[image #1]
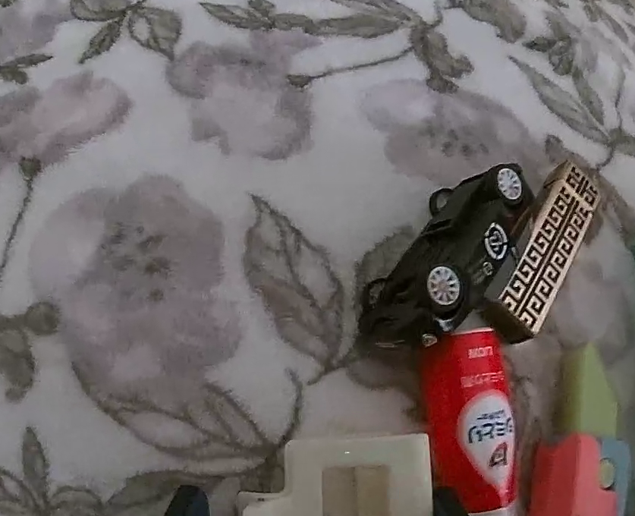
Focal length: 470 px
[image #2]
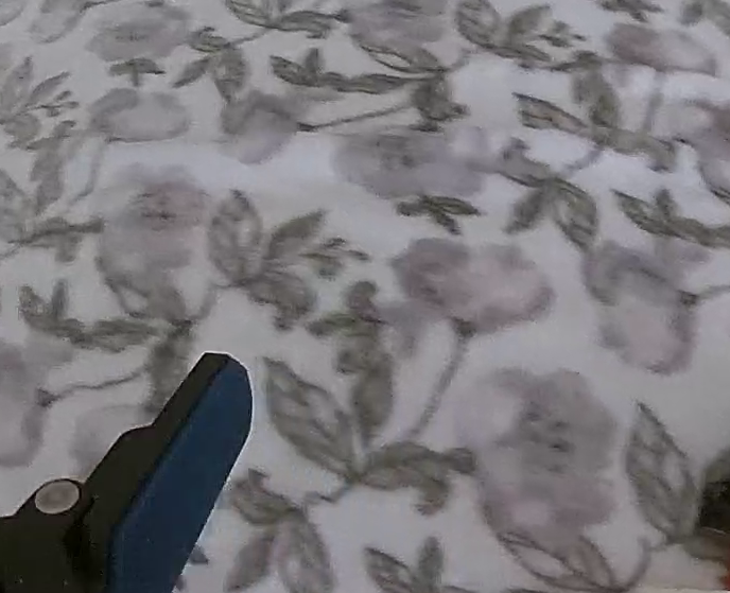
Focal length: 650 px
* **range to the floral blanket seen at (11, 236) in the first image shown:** 13 cm
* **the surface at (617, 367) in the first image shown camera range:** 15 cm
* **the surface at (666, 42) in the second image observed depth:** 33 cm
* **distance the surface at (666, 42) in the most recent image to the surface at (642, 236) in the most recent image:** 14 cm
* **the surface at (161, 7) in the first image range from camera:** 18 cm
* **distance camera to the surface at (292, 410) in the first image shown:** 13 cm
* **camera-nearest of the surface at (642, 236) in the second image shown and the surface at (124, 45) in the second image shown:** The surface at (642, 236) in the second image shown
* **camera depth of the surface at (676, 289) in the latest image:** 27 cm
